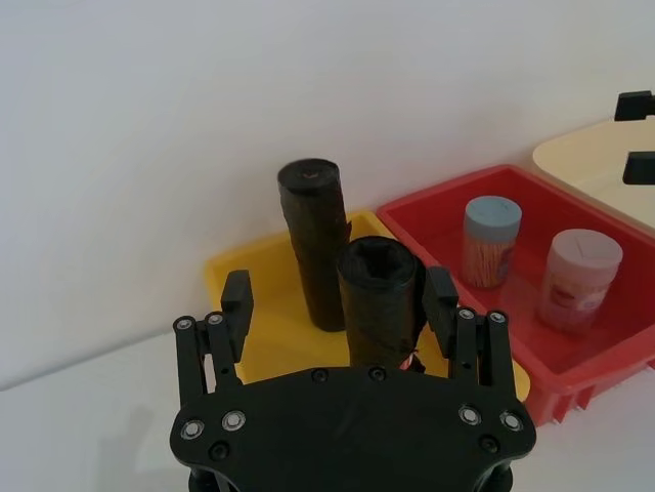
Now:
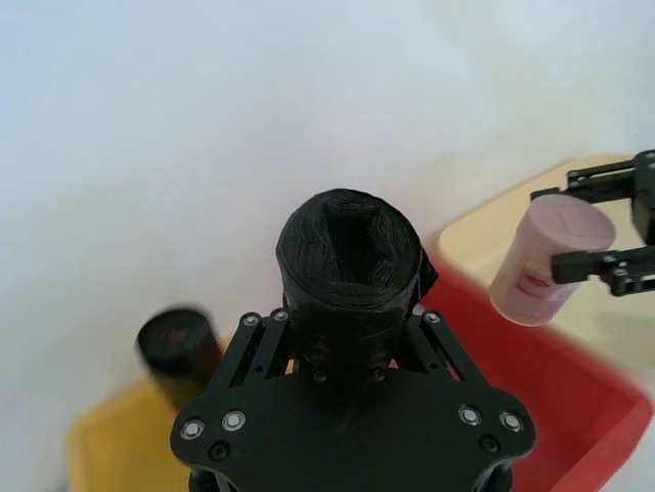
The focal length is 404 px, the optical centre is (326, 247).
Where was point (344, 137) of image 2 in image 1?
[459, 33]
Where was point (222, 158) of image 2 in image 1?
[354, 35]
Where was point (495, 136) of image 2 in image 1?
[605, 55]
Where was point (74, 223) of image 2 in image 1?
[237, 74]
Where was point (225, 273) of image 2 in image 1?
[341, 146]
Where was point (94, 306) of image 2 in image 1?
[240, 152]
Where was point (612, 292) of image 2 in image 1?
out of view
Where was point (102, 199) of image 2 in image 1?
[260, 56]
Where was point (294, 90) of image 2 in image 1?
out of view
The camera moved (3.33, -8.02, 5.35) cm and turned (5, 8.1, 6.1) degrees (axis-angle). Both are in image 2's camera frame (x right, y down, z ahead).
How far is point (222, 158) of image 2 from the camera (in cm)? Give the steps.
Same point in image 1: (354, 35)
Lens distortion: small
With the camera's turn undone = (354, 35) rotated by (-5, -8.1, -6.1) degrees = (277, 79)
Disparity in y = 79 - 158 = -79 px
Pixels from centre = 79 - 247 = -168 px
Depth = (focal length × move down - pixels from centre × move ahead) / disparity = (404 × (-8.02) - (-168) × 5.35) / (-79) = (-3240.08 - (-898.8)) / (-79) = -2341.28 / (-79) = 29.6 cm
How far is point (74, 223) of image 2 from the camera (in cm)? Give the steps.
Same point in image 1: (237, 74)
Lens distortion: small
With the camera's turn undone = (237, 74) rotated by (-5, -8.1, -6.1) degrees = (162, 121)
Disparity in y = 121 - 223 = -102 px
Pixels from centre = 121 - 247 = -126 px
Depth = (focal length × move down - pixels from centre × move ahead) / disparity = (404 × (-8.02) - (-126) × 5.35) / (-102) = (-3240.08 - (-674.1)) / (-102) = -2565.98 / (-102) = 25.2 cm
